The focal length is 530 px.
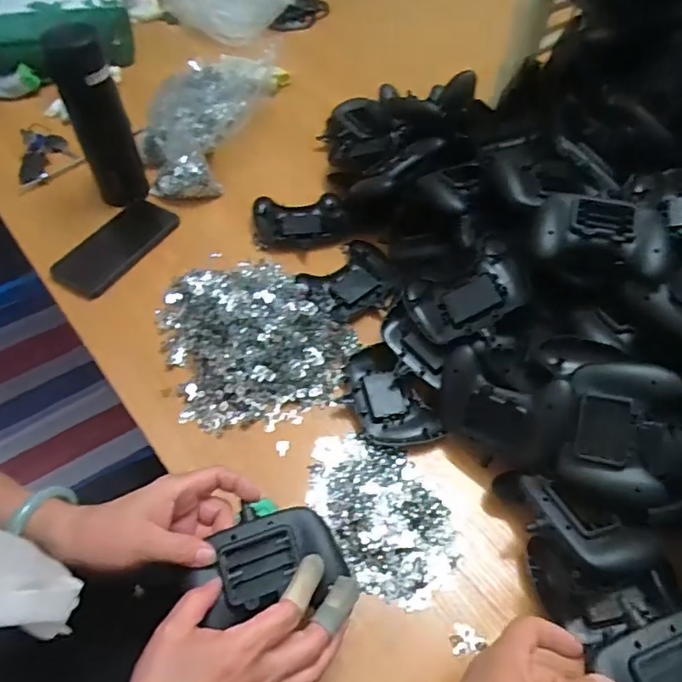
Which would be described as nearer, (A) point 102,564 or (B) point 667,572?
(A) point 102,564

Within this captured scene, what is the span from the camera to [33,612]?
31.1cm

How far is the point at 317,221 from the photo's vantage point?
0.732m

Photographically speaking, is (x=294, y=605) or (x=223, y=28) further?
(x=223, y=28)

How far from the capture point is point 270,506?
475mm

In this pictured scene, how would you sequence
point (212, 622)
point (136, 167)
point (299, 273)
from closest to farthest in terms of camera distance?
point (212, 622) → point (299, 273) → point (136, 167)

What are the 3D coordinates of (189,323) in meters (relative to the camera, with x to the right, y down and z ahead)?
(-0.180, -0.021, 0.633)

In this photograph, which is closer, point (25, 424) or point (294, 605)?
point (294, 605)

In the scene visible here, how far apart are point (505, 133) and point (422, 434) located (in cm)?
40.1

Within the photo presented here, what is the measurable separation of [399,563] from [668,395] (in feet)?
0.901

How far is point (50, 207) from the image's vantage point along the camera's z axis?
0.824 m

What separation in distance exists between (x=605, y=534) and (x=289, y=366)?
0.338 meters

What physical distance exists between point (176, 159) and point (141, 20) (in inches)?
22.81

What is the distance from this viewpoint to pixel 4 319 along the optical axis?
1.486 meters

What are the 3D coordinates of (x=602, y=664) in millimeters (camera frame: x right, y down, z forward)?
(173, 214, 352)

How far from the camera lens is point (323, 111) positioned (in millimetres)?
849

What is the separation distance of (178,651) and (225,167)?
2.163 feet

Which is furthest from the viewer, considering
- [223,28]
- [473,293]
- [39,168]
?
[223,28]

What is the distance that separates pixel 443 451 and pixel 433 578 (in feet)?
0.423

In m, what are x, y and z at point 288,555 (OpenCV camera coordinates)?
(-0.041, 0.169, 0.420)

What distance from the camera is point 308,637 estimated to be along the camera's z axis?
358mm

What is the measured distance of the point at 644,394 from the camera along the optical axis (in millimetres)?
456

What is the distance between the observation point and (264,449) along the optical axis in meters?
0.567
